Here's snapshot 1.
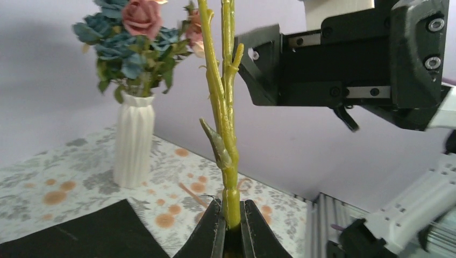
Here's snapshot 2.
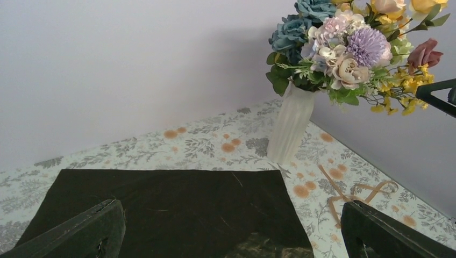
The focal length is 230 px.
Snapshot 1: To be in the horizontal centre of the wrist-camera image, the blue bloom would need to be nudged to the right.
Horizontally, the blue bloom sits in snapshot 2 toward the right.
